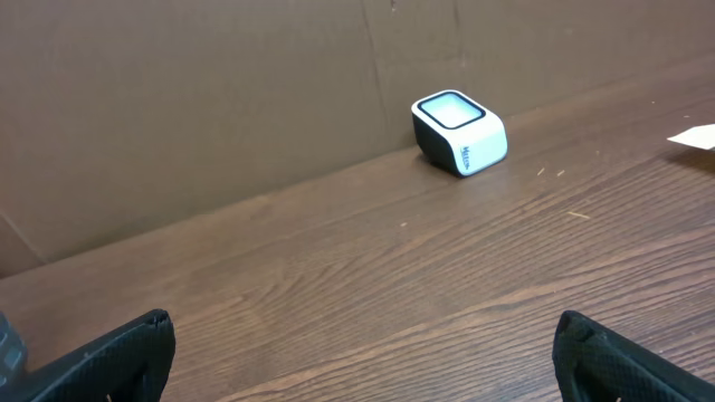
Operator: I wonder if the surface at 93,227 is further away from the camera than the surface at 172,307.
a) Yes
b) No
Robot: a) Yes
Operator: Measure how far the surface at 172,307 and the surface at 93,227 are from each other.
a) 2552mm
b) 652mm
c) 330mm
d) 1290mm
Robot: c) 330mm
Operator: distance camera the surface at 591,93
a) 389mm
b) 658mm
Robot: b) 658mm
